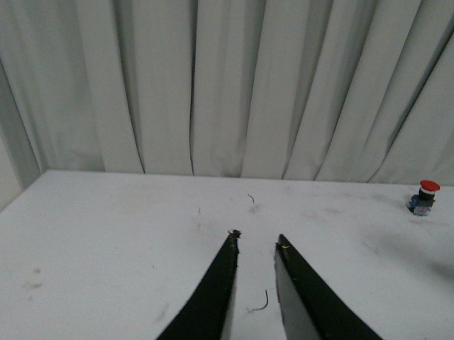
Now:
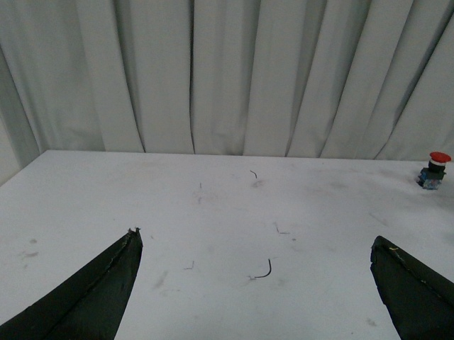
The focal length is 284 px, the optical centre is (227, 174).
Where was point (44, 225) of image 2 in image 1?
[47, 253]
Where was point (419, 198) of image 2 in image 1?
[409, 225]
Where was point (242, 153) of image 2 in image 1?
[240, 175]
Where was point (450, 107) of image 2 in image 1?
[439, 136]
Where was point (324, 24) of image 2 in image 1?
[321, 59]
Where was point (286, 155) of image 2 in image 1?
[282, 178]
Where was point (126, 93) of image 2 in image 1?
[128, 119]
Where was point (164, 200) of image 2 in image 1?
[164, 226]
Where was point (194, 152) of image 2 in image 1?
[193, 174]
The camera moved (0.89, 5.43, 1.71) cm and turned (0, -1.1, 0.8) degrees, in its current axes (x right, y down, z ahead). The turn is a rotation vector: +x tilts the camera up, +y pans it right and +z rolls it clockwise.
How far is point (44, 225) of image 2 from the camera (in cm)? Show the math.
In image 1: (47, 253)
Lens distortion: small
Without the rotation = (47, 253) rotated by (0, 1.1, -0.8) degrees = (56, 255)
Shift in y = 255 - 225 = 30 px
Pixels from centre = 255 - 174 = 81 px
Depth = (focal length × move down - pixels from centre × move ahead) / shift = (284 × 5.43 - 81 × 1.71) / 30 = (1542.12 - 138.51) / 30 = 1403.61 / 30 = 46.8 cm
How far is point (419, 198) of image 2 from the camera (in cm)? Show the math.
In image 1: (409, 225)
Lens distortion: small
Without the rotation = (409, 225) rotated by (0, 1.1, -0.8) degrees = (417, 223)
Shift in y = 223 - 198 = 25 px
Pixels from centre = 223 - 174 = 49 px
Depth = (focal length × move down - pixels from centre × move ahead) / shift = (284 × 5.43 - 49 × 1.71) / 25 = (1542.12 - 83.79) / 25 = 1458.33 / 25 = 58.3 cm
